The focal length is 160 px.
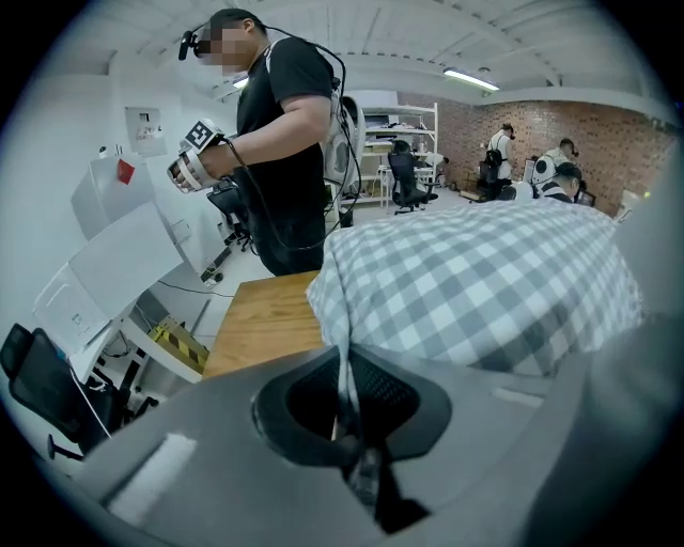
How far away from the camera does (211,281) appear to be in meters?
1.764

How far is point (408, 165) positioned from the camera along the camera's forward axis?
1655 mm

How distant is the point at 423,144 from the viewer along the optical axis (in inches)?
99.38

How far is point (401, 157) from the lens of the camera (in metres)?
1.680

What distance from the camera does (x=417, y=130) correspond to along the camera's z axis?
7.689 feet
